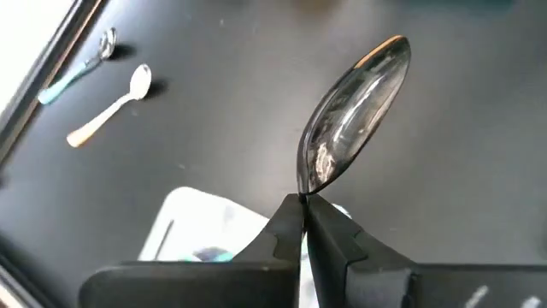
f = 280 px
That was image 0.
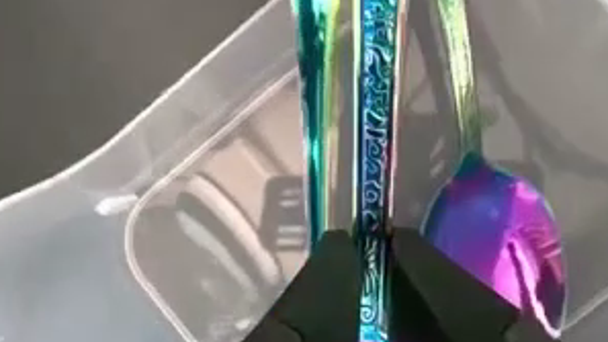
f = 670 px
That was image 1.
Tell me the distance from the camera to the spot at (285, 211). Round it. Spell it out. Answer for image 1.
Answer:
nine inches
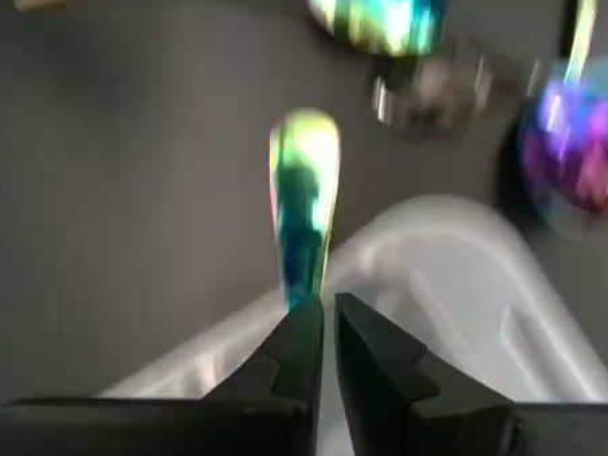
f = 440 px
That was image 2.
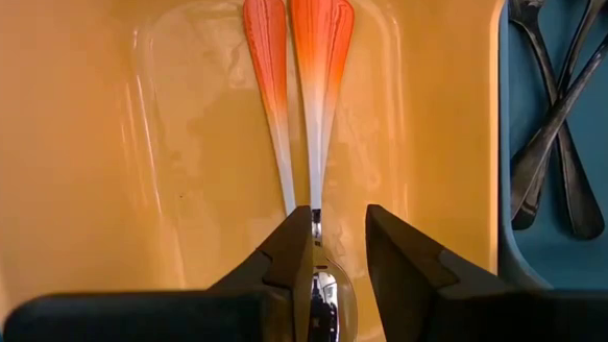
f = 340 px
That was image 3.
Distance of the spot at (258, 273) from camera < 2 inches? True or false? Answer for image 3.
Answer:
false
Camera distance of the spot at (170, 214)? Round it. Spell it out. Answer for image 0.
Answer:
eleven inches
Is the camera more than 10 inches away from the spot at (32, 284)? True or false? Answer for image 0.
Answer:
true
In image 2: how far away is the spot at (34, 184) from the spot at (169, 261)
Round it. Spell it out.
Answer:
three inches
